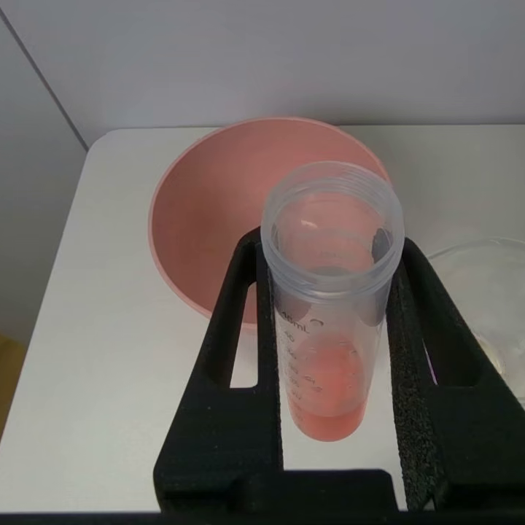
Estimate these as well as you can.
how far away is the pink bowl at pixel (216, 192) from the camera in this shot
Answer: ~33.1 cm
